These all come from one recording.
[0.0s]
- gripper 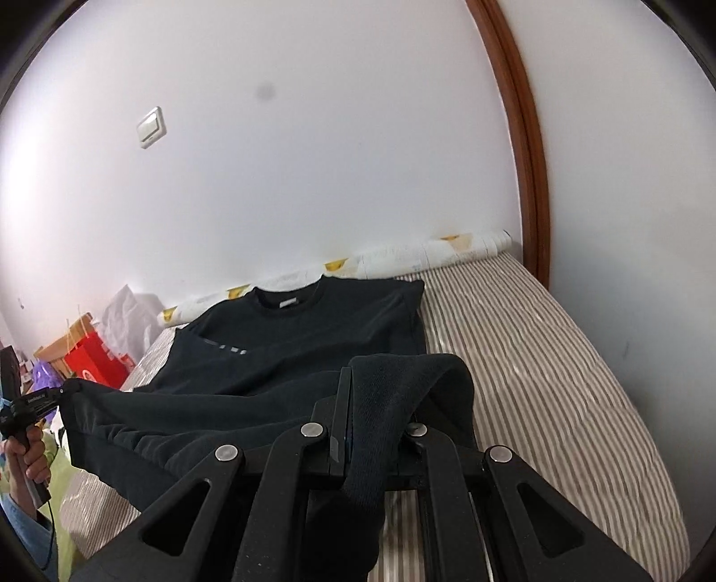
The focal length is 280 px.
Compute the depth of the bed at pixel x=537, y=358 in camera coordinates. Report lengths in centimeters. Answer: Approximately 28.5 centimeters.
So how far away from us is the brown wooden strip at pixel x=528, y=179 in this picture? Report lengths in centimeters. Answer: Somewhere near 46.0 centimeters.
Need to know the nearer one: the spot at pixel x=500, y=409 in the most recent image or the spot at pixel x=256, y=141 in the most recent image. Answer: Pretty sure it's the spot at pixel x=500, y=409 in the most recent image.
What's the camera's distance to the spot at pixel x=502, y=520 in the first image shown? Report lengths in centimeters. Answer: Looks like 4.4 centimeters.
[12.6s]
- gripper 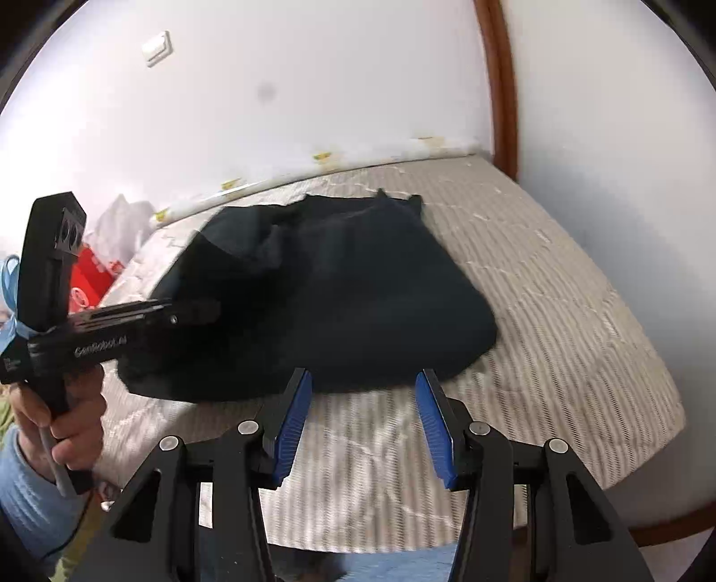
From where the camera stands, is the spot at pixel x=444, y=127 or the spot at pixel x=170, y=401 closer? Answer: The spot at pixel x=170, y=401, by the look of it.
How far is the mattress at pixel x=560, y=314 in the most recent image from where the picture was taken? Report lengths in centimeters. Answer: 21.9 centimeters or so.
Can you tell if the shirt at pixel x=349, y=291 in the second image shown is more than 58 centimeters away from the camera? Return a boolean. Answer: false
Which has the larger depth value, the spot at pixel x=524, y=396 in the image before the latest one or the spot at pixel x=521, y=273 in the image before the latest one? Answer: The spot at pixel x=521, y=273 in the image before the latest one is further away.
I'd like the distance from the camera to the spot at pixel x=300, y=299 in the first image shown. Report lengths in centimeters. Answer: Depth: 53.5 centimeters.
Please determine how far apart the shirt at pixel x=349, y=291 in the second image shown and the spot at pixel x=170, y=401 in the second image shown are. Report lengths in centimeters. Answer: My estimate is 21.6 centimeters.
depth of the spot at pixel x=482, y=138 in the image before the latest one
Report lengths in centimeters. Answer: Estimated at 45.4 centimeters.
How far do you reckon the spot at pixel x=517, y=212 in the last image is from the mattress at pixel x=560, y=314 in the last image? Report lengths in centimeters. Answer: About 19.9 centimeters apart.
